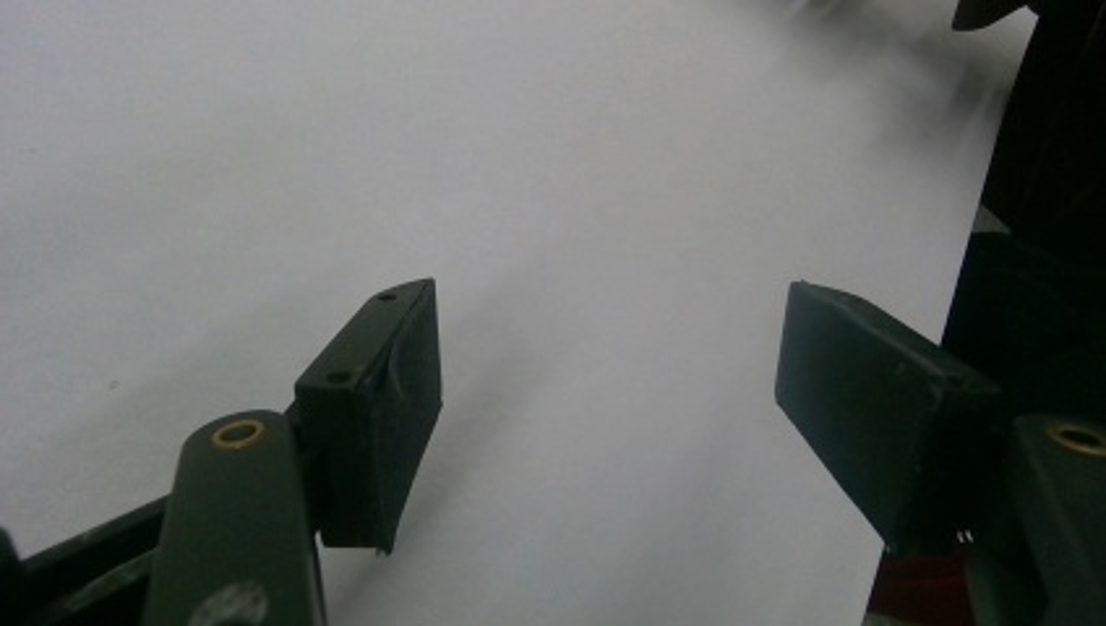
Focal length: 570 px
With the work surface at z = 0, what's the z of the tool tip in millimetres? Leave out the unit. 48
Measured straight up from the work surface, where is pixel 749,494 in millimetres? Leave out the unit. 0
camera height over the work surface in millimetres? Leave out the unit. 142
